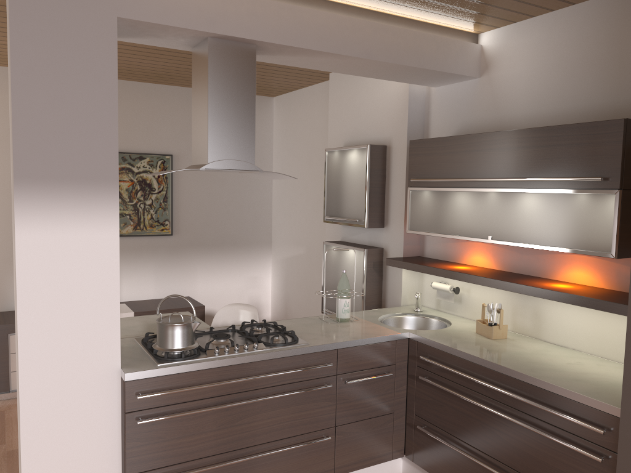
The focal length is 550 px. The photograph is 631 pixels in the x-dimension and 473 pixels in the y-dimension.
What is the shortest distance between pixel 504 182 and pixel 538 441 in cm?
127

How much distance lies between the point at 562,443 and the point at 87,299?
210 cm

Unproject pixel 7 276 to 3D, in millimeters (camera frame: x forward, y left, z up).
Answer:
(4770, 2692, -347)

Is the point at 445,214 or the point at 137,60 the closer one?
the point at 445,214

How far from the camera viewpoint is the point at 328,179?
14.3 feet

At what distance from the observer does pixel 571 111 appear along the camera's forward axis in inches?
112

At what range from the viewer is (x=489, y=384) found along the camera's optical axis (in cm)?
262

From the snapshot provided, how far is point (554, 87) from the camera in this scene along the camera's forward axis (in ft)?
9.64

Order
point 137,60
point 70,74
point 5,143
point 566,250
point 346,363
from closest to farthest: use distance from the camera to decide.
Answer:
point 70,74 → point 566,250 → point 346,363 → point 137,60 → point 5,143

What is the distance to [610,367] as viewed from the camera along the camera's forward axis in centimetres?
259

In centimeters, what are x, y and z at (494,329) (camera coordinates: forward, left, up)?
(304, -100, -52)

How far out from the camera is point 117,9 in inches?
90.8

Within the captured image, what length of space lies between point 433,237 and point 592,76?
1.44 m

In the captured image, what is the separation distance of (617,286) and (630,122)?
2.69 ft

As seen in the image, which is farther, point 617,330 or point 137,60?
point 137,60

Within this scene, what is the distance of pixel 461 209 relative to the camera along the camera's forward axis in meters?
3.13

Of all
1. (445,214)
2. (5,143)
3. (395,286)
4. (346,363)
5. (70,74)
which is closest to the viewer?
(70,74)

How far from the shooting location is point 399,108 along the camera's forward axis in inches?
151

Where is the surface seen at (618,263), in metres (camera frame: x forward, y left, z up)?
(2.66, -1.48, -0.13)

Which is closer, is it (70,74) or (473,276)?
(70,74)

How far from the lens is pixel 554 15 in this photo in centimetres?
293

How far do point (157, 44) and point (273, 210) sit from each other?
3.30 m

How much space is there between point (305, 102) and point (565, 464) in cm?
392
